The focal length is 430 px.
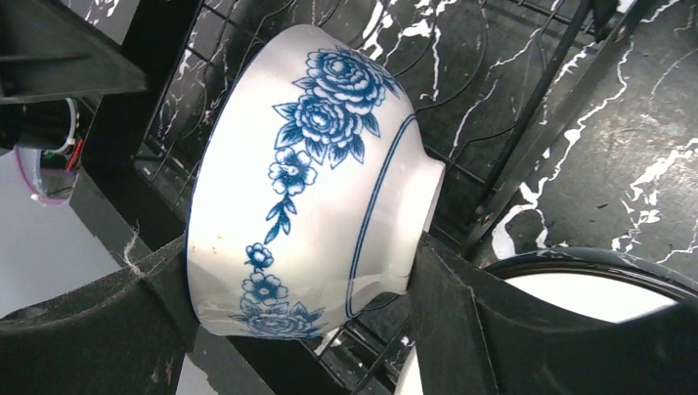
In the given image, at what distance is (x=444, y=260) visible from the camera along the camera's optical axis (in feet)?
0.362

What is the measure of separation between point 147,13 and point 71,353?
330 mm

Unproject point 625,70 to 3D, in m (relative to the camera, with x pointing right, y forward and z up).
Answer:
(0.140, 0.218, 0.064)

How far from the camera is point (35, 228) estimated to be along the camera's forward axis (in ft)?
1.650

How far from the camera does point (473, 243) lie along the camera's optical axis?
254mm

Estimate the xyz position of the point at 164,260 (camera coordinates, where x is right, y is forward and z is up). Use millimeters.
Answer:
(-47, 106, -16)

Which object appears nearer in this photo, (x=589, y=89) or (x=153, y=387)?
(x=153, y=387)

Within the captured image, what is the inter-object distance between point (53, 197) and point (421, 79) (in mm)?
454

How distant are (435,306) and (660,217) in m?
0.168

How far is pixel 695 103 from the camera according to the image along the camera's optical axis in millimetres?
205

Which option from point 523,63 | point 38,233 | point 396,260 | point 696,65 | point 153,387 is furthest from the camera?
point 38,233

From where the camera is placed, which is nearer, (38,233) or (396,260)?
(396,260)

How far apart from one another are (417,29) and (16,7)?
8.93 inches

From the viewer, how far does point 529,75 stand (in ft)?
0.785

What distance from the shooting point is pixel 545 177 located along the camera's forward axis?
0.774ft

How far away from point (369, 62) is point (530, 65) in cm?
14.6

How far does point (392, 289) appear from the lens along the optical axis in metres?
0.136

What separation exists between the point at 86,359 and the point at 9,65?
226 millimetres

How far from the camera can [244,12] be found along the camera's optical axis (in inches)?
13.37

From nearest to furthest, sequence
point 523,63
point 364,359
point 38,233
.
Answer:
point 523,63
point 364,359
point 38,233

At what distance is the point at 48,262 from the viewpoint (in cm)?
48.7

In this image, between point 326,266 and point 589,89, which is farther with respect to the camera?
point 589,89

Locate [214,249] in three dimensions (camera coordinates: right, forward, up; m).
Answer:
(-0.035, 0.108, -0.013)
